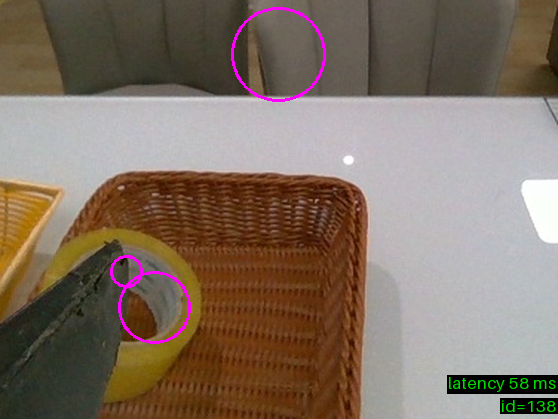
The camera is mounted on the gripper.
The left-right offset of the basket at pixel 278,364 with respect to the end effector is 4.4 centimetres left.
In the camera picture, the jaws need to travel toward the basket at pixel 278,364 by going down.
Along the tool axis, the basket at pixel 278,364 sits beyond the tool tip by 22.4 centimetres.
